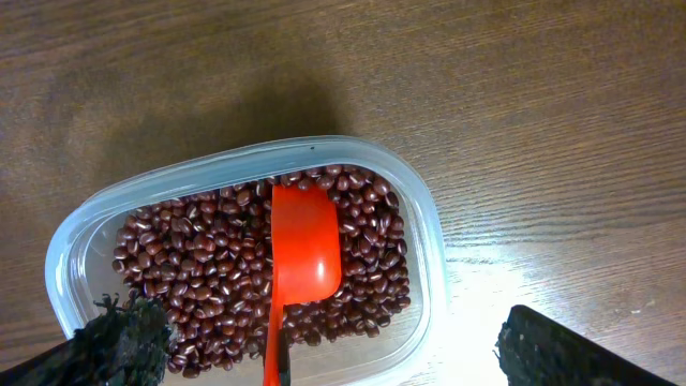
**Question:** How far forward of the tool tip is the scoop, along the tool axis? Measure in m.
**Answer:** 0.050 metres

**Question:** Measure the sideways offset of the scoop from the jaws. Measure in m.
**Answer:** 0.014 metres to the left

